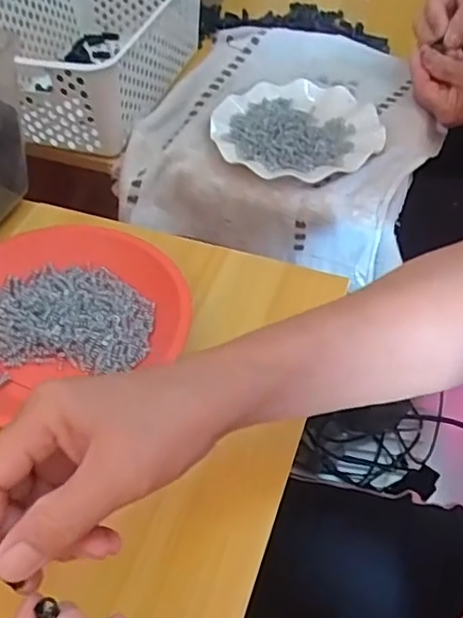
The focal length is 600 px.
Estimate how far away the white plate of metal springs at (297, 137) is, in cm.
67.1
